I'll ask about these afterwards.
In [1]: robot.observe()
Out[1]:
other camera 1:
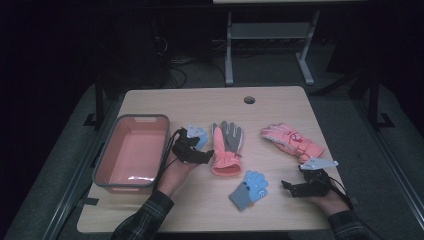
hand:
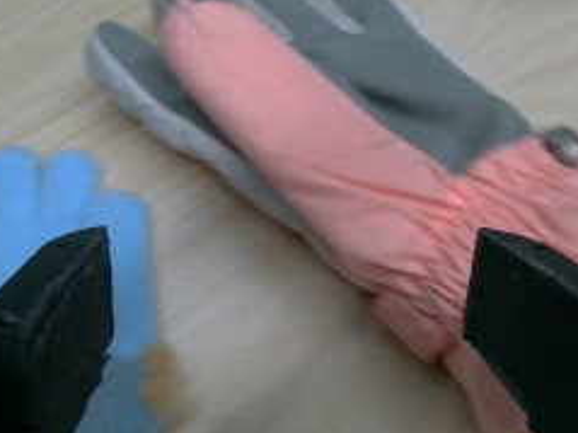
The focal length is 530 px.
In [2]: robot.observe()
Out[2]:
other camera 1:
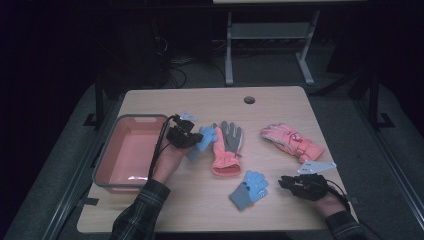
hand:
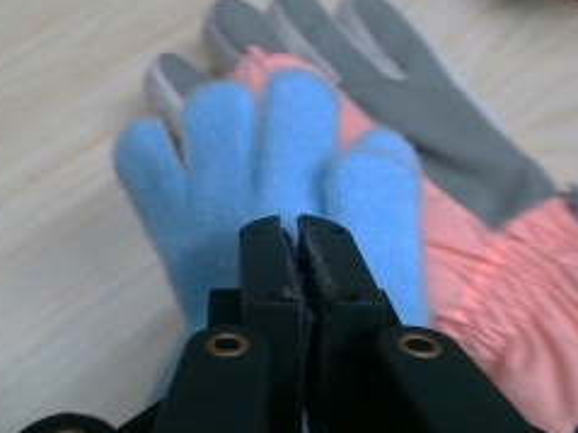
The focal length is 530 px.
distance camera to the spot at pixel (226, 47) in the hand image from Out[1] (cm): 15.5
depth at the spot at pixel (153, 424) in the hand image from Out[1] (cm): 13.8
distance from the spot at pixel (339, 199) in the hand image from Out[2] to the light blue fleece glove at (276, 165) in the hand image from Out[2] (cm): 1.7
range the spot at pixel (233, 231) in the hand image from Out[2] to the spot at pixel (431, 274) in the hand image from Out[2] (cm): 7.3
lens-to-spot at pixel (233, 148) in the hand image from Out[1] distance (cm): 16.6
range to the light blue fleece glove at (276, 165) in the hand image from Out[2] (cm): 12.8
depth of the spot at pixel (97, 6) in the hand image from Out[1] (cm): 24.0
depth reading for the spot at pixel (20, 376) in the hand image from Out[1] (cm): 6.3
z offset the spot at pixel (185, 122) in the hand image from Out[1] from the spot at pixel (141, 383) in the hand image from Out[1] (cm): 3.1
